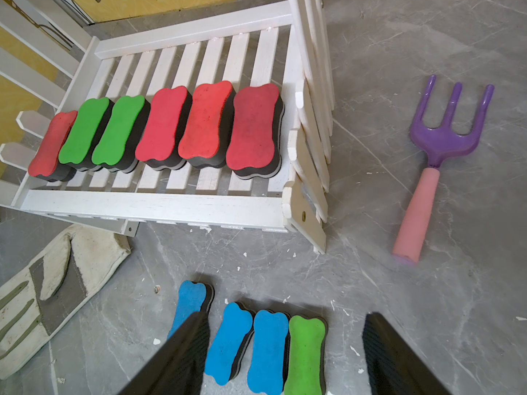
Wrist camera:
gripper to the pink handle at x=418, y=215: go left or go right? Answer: Hmm, right.
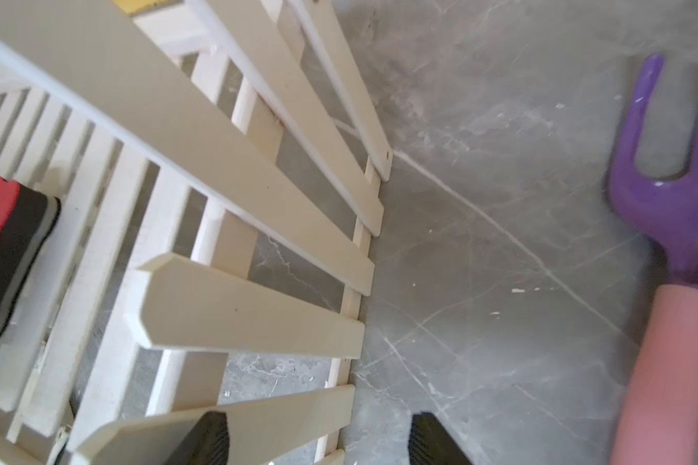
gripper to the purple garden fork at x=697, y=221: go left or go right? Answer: Hmm, right.
